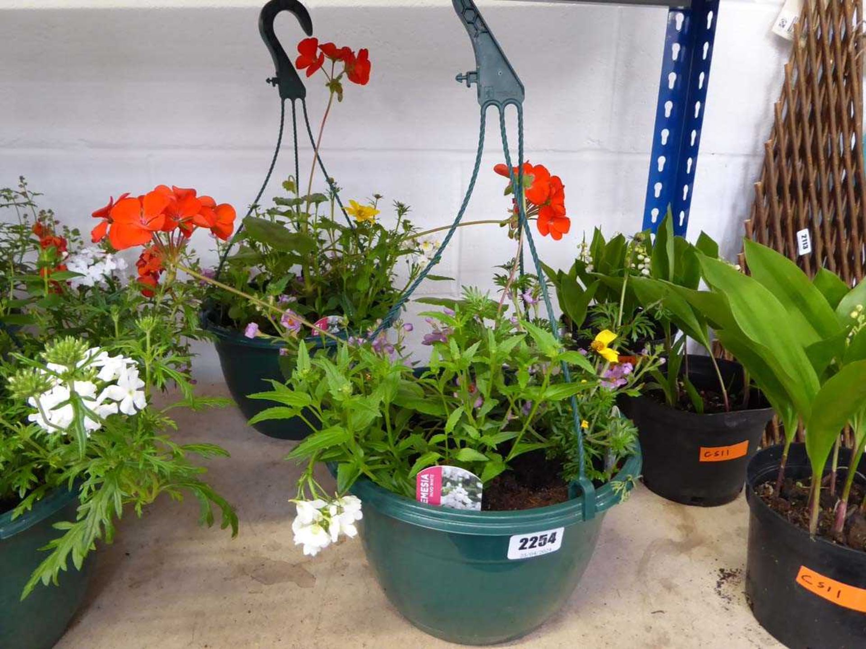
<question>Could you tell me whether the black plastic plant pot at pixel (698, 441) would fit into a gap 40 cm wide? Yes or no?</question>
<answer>yes</answer>
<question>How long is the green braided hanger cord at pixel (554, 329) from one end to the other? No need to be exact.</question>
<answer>Maybe 37 cm.</answer>
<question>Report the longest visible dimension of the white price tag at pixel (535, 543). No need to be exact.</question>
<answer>Probably 5 cm.</answer>
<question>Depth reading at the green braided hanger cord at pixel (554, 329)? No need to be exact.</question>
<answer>It's 82 cm away.</answer>
